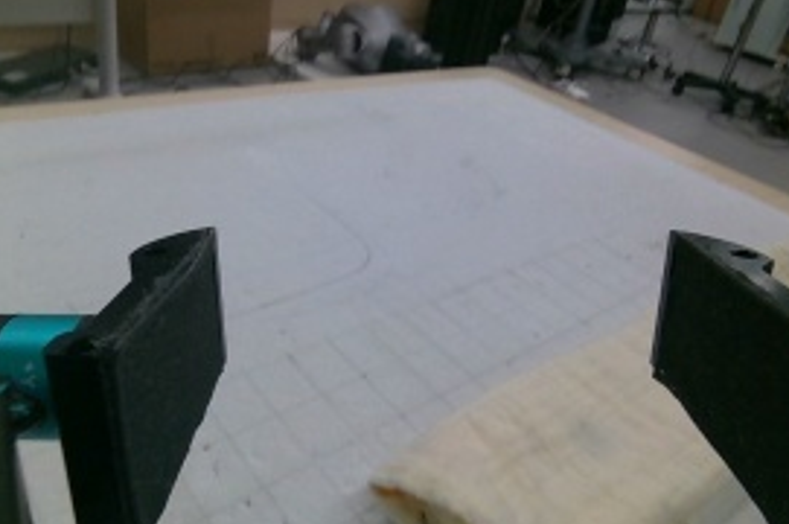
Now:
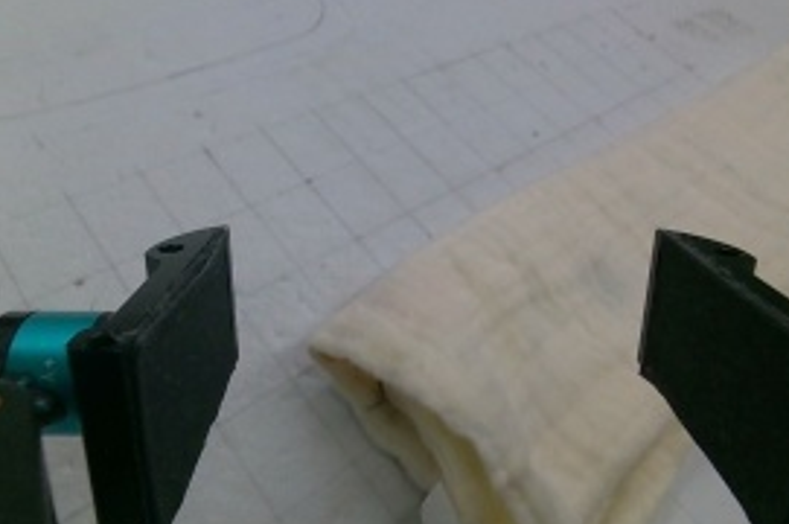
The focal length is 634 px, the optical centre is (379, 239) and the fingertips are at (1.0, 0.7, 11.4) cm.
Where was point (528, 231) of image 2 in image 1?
[528, 401]
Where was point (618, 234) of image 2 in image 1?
[599, 403]
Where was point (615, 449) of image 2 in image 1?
out of view
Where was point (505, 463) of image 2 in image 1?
out of view
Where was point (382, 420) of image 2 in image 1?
out of view
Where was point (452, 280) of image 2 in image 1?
[470, 435]
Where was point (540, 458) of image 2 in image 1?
out of view
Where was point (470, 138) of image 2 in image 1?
[484, 340]
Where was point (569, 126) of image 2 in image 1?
[562, 328]
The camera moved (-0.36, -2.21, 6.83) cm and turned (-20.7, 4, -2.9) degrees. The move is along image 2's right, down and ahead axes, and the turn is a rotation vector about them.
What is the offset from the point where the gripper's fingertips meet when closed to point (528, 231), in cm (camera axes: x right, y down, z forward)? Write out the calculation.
Same point in image 1: (528, 401)
Lens distortion: small
Without the rotation = (528, 401) rotated by (20.7, -4, 2.9) degrees = (476, 174)
Parallax in y = 174 - 231 = -57 px
Pixels from centre = 174 - 239 = -65 px
Depth = (focal length · move down - pixels from centre · move ahead) / parallax = (634 · (-2.21) - (-65) · 6.83) / (-57) = (-1401.14 - (-443.95)) / (-57) = -957.19 / (-57) = 16.8 cm
Right of the camera = (x - centre x) · depth / focal length = (528 - 379) · 16.8 / 634 = 3.9 cm
Down from the camera = (y - centre y) · depth / focal length = (231 - 239) · 16.8 / 634 = -0.2 cm
From the fingertips = (right, down, depth) - fingertips = (3.9, -0.2, 16.8) - (1.0, 0.7, 11.4) = (2.9, -0.9, 5.4) cm
Between the fingers? no
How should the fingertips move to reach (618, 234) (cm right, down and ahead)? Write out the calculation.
Same point in image 1: (599, 403)
Lens distortion: small
Without the rotation = (599, 403) rotated by (20.7, -4, 2.9) degrees = (542, 178)
Parallax in x = 542 - 618 = -76 px
Pixels from centre = 542 - 379 = 163 px
Depth = (focal length · move right - pixels from centre · move ahead) / parallax = (634 · (-0.36) - 163 · 6.83) / (-76) = (-228.24 - 1113.29) / (-76) = -1341.53 / (-76) = 17.7 cm
Right of the camera = (x - centre x) · depth / focal length = (618 - 379) · 17.7 / 634 = 6.7 cm
Down from the camera = (y - centre y) · depth / focal length = (234 - 239) · 17.7 / 634 = -0.1 cm
From the fingertips = (right, down, depth) - fingertips = (6.7, -0.1, 17.7) - (1.0, 0.7, 11.4) = (5.7, -0.8, 6.3) cm
Between the fingers? no
